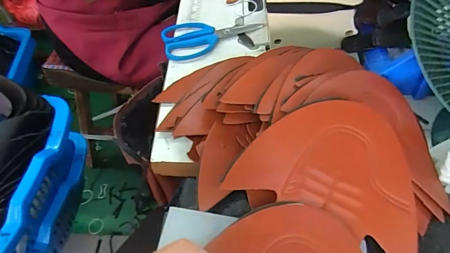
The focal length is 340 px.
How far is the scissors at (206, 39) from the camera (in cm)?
61.4
